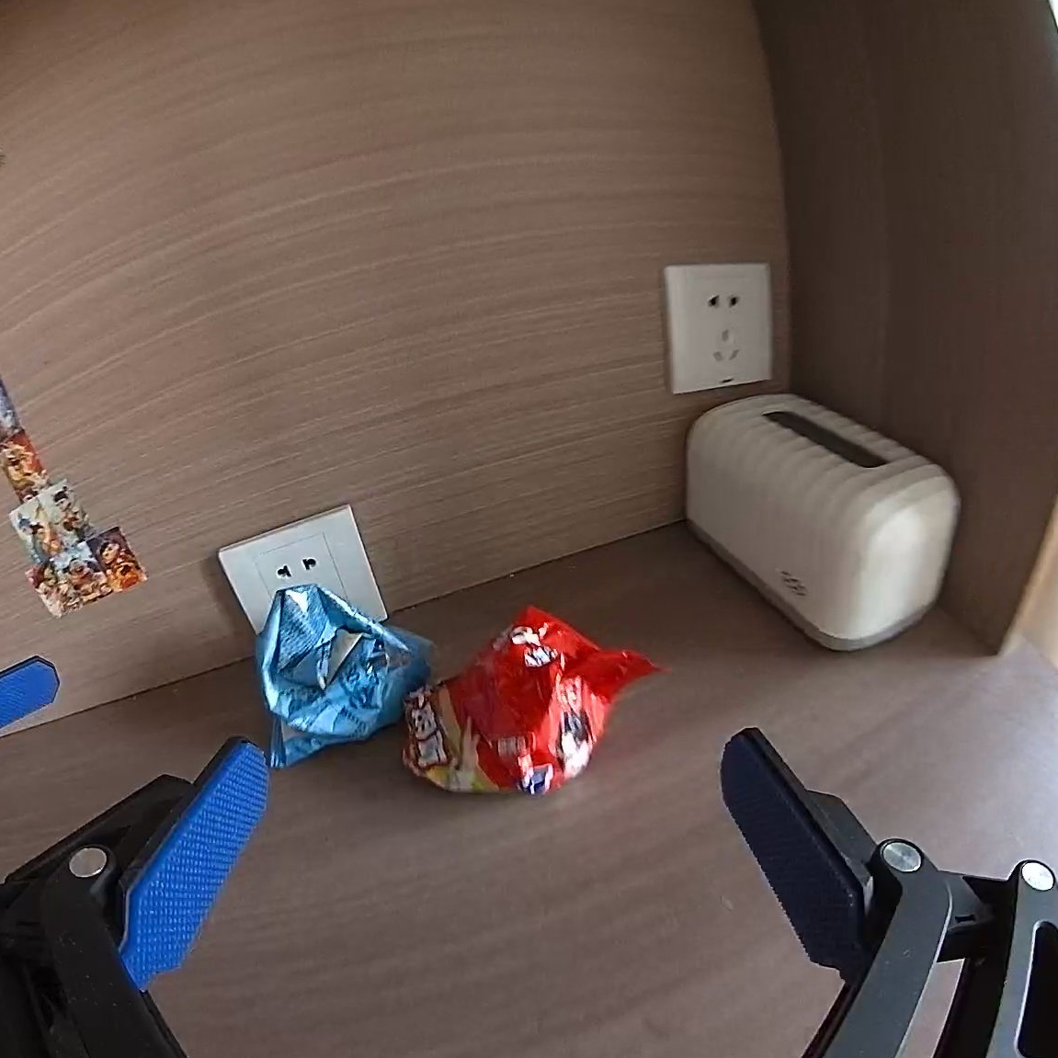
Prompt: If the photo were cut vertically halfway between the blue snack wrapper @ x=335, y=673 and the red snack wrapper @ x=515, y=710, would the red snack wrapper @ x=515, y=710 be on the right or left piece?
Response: right

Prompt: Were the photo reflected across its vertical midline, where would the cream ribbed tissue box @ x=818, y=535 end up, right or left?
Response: left

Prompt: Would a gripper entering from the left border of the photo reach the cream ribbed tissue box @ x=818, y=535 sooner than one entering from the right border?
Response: no

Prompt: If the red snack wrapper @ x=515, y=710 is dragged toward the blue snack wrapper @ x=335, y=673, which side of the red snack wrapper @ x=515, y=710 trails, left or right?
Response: right

